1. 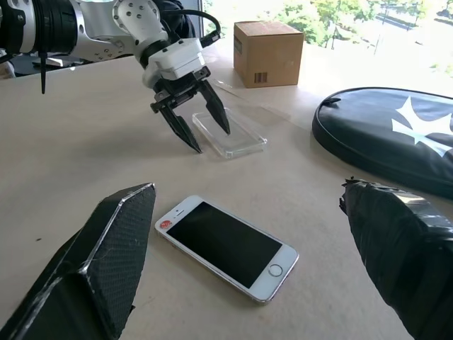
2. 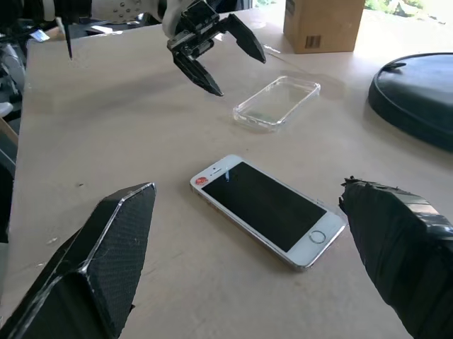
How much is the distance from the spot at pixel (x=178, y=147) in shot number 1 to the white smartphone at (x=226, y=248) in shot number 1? 6.7 inches
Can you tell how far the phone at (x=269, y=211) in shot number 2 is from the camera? 8.4 inches
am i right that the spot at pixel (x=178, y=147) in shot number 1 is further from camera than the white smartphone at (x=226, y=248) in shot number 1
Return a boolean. True
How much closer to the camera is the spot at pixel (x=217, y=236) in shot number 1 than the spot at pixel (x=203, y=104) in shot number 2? 4.4 inches
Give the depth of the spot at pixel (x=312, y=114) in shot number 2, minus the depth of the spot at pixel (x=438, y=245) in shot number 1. 10.3 inches
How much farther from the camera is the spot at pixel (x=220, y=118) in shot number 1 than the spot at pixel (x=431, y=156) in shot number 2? 4.2 inches
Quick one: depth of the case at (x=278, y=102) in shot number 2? 13.6 inches
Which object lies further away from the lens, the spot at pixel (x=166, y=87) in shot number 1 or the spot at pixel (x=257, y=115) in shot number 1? The spot at pixel (x=257, y=115) in shot number 1
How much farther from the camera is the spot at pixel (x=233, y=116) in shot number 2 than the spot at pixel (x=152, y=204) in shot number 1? 9.1 inches
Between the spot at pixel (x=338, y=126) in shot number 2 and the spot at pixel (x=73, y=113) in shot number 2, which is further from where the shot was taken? The spot at pixel (x=73, y=113) in shot number 2
